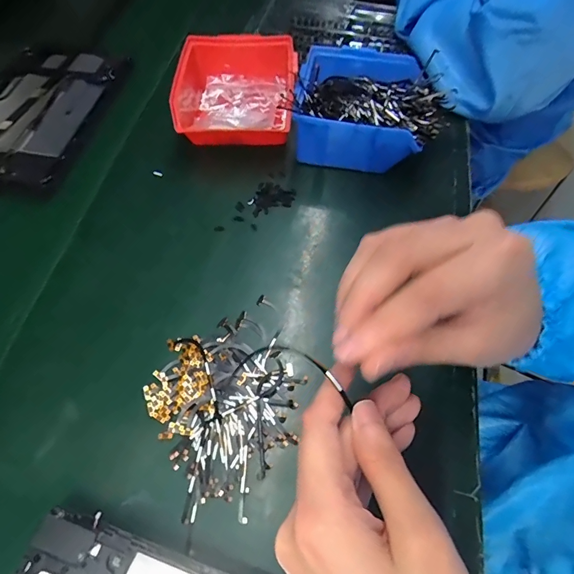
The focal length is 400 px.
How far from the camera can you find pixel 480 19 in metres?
0.421

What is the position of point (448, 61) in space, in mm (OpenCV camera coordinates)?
(187, -261, 464)

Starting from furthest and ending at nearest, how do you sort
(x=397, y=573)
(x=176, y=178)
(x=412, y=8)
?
(x=412, y=8), (x=176, y=178), (x=397, y=573)

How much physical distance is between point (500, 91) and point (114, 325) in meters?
0.489

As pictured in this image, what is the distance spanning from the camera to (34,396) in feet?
1.098

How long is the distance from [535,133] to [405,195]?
37.6cm

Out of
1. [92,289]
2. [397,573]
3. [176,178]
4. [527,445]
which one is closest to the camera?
[397,573]

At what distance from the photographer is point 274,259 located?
0.399 m

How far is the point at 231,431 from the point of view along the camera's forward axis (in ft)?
1.006

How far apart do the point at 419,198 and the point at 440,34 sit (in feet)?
0.684

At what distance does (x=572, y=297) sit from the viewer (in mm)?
203

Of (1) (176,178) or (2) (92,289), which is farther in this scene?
(1) (176,178)

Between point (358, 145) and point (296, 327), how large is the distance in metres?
0.197

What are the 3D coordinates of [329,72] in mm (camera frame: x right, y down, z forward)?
(48, -246, 461)

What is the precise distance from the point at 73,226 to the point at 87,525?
0.883 feet

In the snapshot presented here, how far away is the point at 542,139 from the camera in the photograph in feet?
2.272

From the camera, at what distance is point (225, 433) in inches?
12.04

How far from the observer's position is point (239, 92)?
0.503m

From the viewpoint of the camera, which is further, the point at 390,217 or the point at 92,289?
the point at 390,217

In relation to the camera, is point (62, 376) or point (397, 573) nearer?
point (397, 573)

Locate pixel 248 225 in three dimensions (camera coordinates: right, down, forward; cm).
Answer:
(-3.9, -6.2, 40.6)

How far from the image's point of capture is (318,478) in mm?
145

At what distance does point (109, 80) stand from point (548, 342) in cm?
55.4
